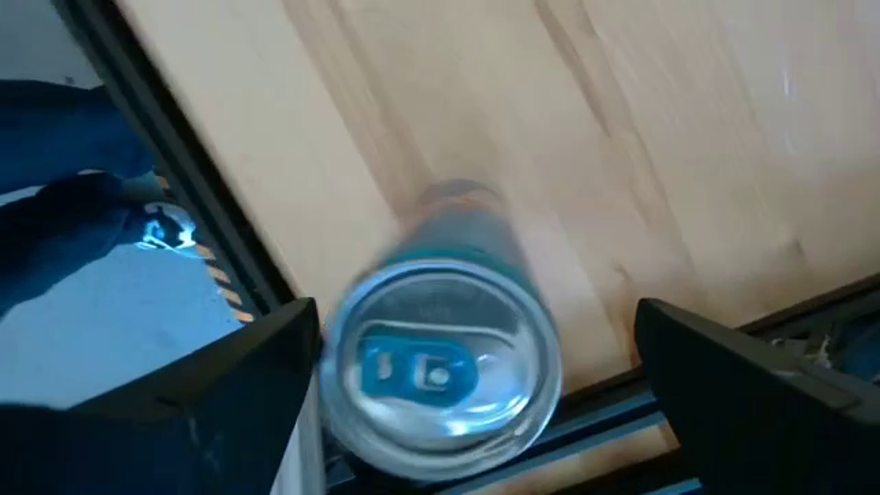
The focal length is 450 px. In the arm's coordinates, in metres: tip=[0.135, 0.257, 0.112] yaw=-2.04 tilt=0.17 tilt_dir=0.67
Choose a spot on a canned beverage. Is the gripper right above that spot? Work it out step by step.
Canned beverage: at (442, 363)
Spot straight below the gripper: (483, 323)
Gap right in the image ≈ -0.007 m
Gap up in the image ≈ -0.001 m
Image right, in the arm's axes = (cos(yaw), sin(yaw)) = (cos(-2.04), sin(-2.04)) = (-0.452, -0.892)
Image up, in the arm's axes = (-sin(yaw), cos(yaw)) = (0.892, -0.452)
Move = gap right × image right + gap up × image up = -0.007 × (-0.452, -0.892) + (-0.001) × (0.892, -0.452) = (0.002, 0.007) m
New position = tip + move = (0.135, 0.257) + (0.002, 0.007) = (0.137, 0.264) m
Distance to move = √(0.002² + 0.007²) = 0.007 m
Lined up (within 0.02 m)? 0.007 < 0.02, so yes
